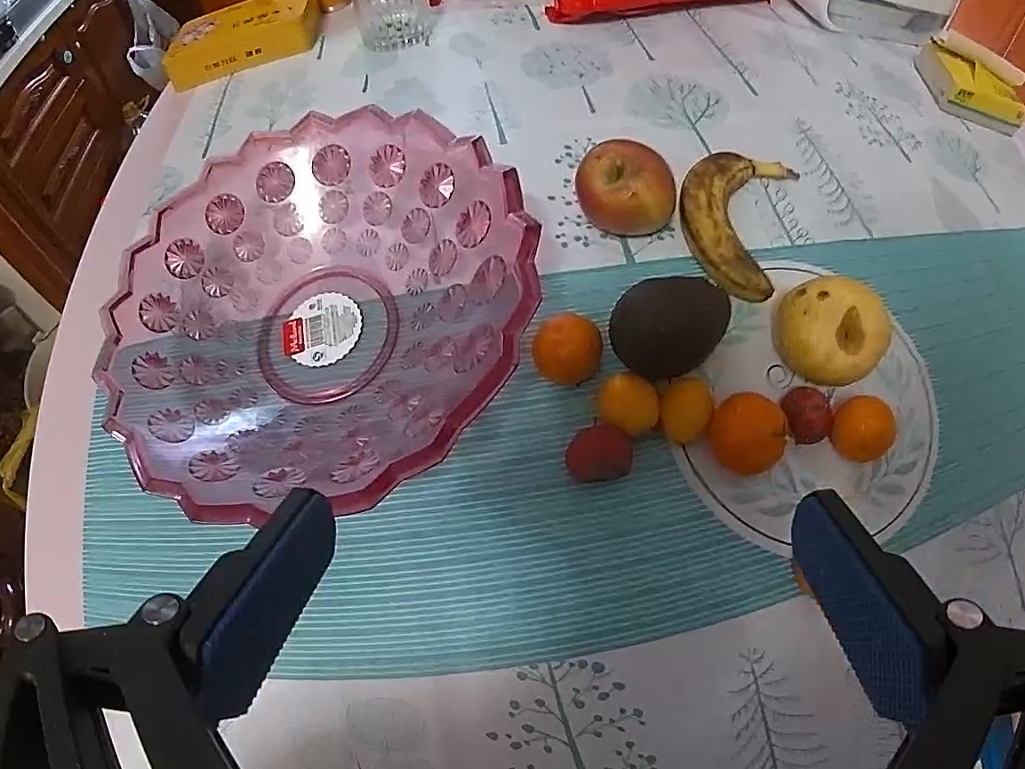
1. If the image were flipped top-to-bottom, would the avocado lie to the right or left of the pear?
left
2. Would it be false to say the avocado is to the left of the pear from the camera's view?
no
